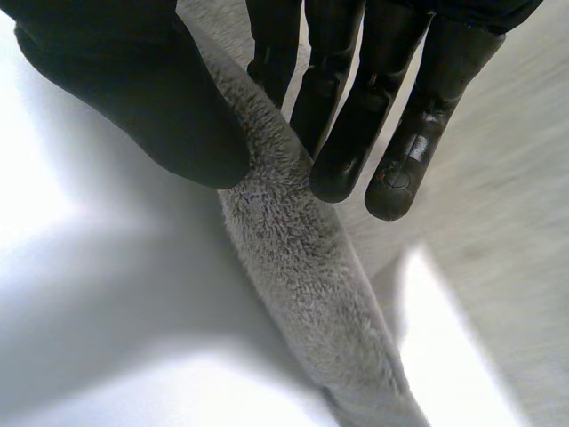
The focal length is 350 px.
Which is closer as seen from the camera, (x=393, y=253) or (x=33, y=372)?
(x=33, y=372)

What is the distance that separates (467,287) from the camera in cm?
57.9

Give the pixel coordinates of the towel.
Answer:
(293, 268)

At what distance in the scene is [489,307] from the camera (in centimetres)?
55.9

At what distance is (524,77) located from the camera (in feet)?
1.750

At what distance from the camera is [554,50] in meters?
0.512

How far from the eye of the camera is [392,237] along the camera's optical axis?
60.6 centimetres

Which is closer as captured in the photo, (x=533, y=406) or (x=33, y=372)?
(x=33, y=372)

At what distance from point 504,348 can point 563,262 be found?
0.158 m

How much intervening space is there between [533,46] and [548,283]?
357mm

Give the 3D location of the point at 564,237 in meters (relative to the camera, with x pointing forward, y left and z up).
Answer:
(0.504, -0.411, -0.040)

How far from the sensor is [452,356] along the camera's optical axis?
503mm

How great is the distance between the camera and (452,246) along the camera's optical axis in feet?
1.947

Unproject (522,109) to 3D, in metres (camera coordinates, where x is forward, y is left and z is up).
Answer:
(0.535, -0.371, 0.155)

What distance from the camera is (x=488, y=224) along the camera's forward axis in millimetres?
561

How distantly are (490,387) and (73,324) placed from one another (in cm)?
59.4

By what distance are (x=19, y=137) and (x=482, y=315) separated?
0.638 m
